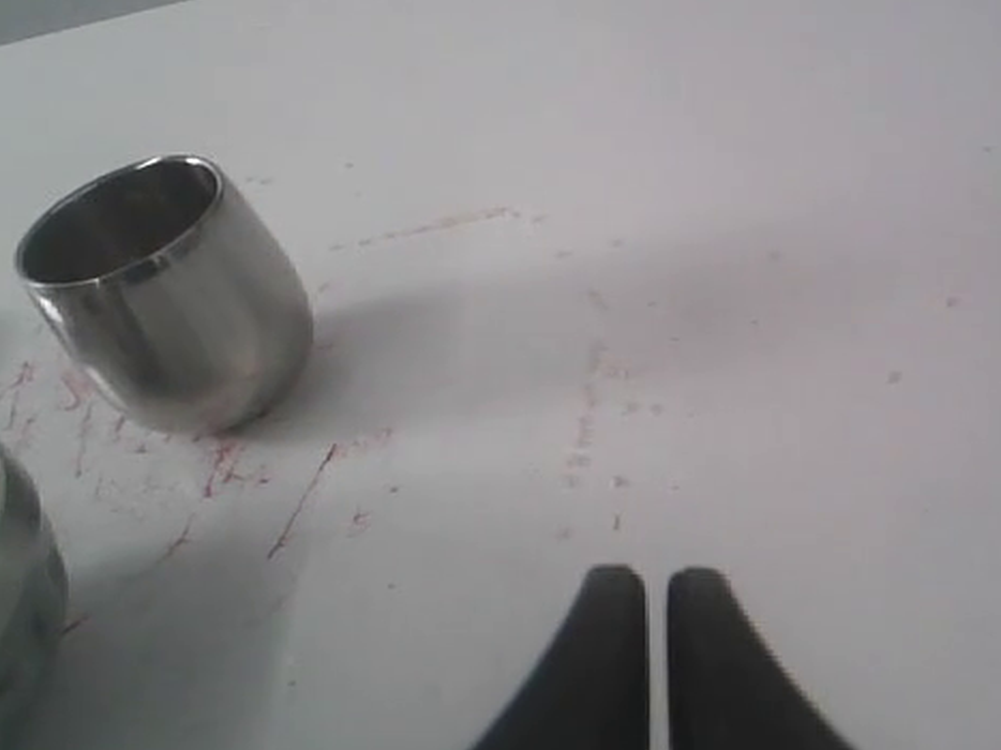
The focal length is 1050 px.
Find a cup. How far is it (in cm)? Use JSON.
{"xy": [166, 294], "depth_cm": 33.1}
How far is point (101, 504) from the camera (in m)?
0.366
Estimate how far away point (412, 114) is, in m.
0.526
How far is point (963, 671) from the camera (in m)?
0.263
